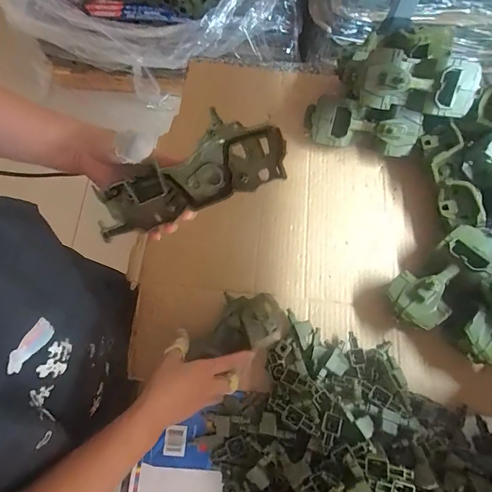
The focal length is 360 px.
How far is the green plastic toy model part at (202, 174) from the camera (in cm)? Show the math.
Edge pixels: (97, 198), (279, 129)
Physical size: about 18.5 cm
Size in pixels = sqrt((279 - 97)^2 + (198 - 129)^2) = 195 px
Distance from the camera = focal length * physical size / size in pixels = 360 * 18.5 / 195 = 34.2 cm
